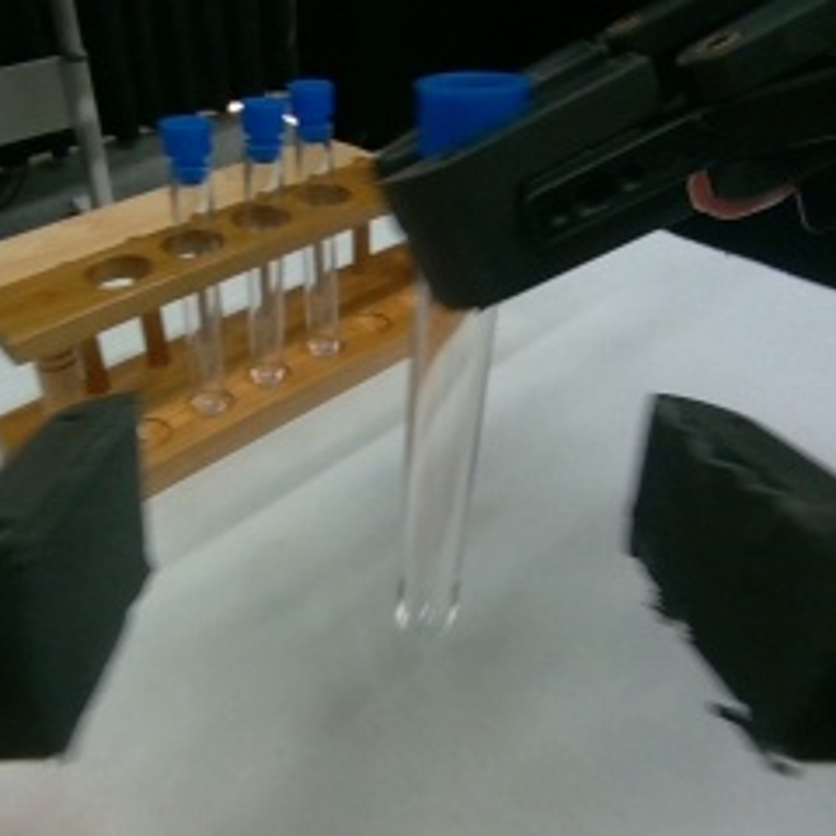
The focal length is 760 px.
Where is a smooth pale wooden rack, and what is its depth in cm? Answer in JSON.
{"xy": [47, 315], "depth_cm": 23.0}
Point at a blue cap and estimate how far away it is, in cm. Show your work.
Pixel: (471, 102)
Edges: (421, 114), (525, 108)
Apparent span = √((525 − 421)² + (114 − 108)²) = 104 px
Real span ≈ 1.5 cm
Distance from the camera = focal length × real span / apparent span = 760 × 1.5 / 104 = 11.0 cm
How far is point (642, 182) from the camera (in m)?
0.10
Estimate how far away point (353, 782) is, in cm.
20.5
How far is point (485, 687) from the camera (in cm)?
22.7
